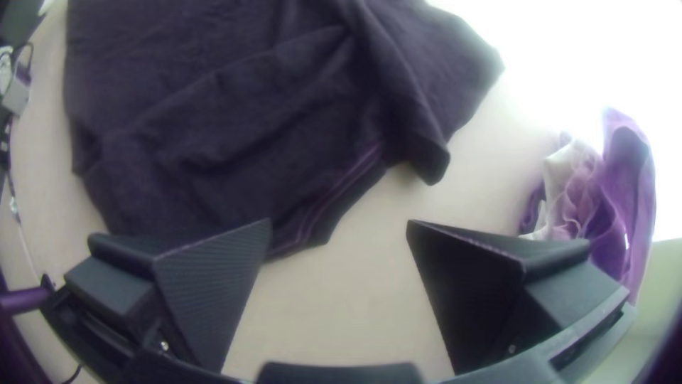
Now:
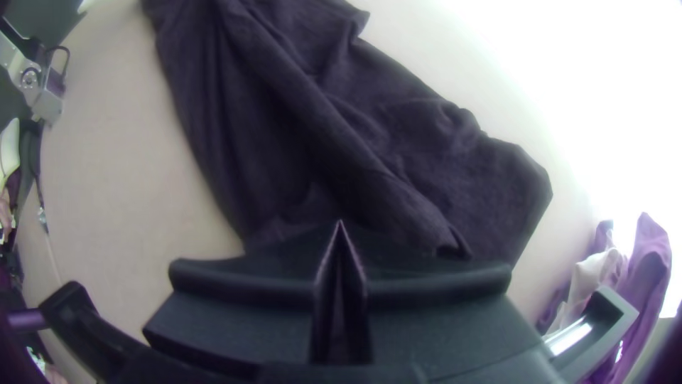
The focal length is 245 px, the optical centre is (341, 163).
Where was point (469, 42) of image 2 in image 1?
out of view
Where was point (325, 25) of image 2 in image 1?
out of view
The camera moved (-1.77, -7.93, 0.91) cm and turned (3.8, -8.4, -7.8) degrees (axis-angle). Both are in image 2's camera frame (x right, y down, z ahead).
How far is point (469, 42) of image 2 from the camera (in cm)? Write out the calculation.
Same point in image 1: out of view, so can't triangulate
Depth by eye ≈ 25.9 cm
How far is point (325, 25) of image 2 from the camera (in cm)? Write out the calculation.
Same point in image 1: out of view, so can't triangulate
Depth by eye ≈ 22.9 cm
